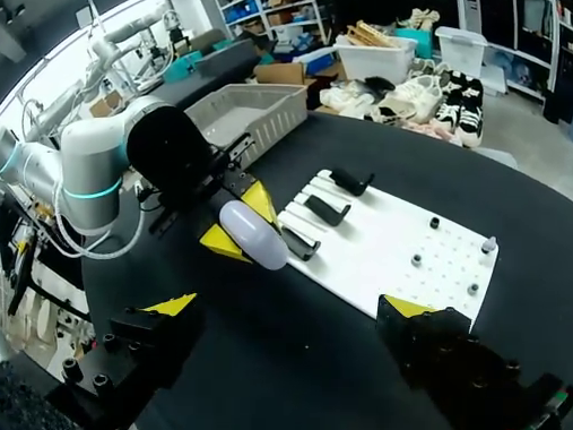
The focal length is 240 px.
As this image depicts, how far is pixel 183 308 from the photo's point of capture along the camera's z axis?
0.084m

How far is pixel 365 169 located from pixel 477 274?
0.790 ft

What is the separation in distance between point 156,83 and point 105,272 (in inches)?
119.40

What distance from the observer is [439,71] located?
864mm

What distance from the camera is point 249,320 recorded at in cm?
27.2

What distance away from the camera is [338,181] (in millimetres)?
336

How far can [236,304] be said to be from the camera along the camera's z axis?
29.0 centimetres

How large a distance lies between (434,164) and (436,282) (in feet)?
0.690

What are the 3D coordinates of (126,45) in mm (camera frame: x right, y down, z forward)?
(-1354, -1401, 1270)

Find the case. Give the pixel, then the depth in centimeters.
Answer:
(251, 235), 14.3 centimeters

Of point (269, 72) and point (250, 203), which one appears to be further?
point (269, 72)

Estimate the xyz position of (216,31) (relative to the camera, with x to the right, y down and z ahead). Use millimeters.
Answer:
(-1159, -2977, 2907)

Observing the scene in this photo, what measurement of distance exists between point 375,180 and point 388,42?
1.104 metres

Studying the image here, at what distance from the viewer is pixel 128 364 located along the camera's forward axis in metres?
0.046

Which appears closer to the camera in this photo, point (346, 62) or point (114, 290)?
point (114, 290)

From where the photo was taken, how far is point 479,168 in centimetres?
30.2

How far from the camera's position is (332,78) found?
1.779 m

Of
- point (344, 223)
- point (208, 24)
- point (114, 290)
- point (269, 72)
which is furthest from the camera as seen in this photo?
point (208, 24)
